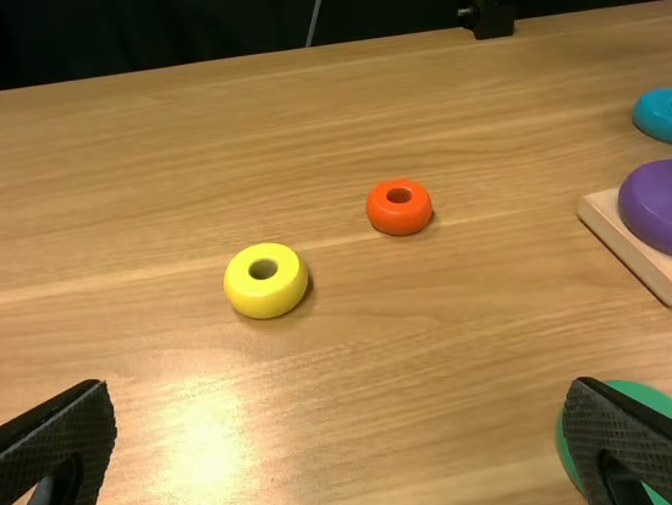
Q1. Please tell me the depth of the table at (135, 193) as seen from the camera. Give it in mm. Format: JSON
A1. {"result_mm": 376}

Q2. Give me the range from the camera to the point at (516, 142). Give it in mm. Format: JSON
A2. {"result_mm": 389}

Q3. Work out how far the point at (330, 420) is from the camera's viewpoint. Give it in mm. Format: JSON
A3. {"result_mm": 228}

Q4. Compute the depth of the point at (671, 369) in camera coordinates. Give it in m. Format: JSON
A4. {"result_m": 0.233}

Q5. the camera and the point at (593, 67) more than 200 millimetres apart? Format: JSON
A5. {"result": true}

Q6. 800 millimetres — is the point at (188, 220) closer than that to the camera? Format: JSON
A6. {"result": true}

